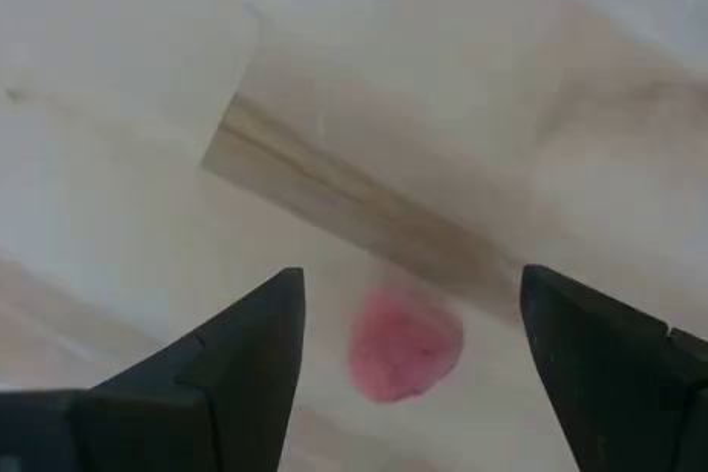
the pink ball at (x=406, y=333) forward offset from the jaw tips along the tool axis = 3.0 centimetres
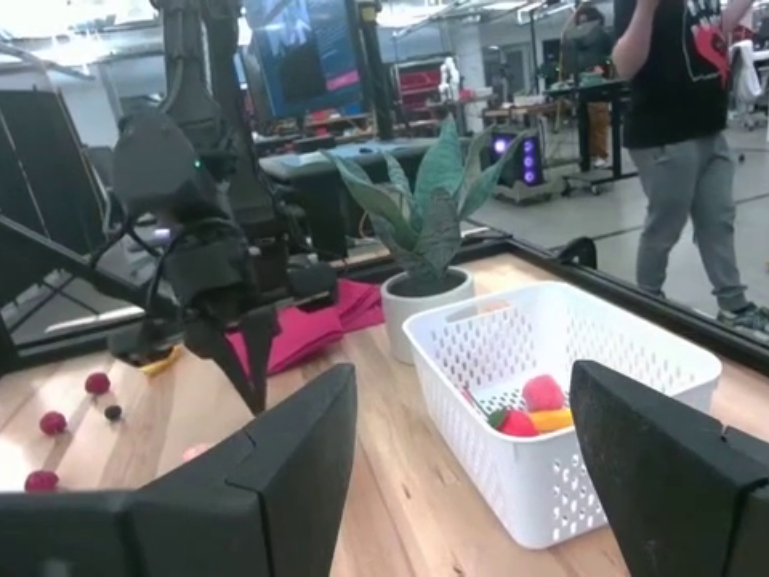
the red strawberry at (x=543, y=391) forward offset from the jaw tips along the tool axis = 26.0 centimetres
